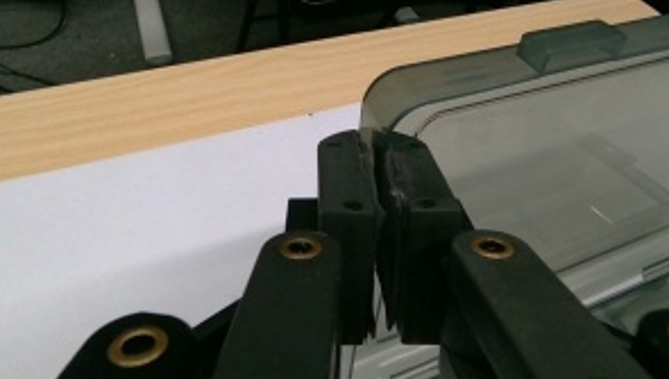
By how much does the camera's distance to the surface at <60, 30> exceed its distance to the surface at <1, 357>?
1.149 m
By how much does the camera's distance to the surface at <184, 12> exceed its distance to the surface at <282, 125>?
1.159 m
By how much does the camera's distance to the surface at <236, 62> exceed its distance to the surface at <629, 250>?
0.152 m
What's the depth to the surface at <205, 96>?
0.355 m
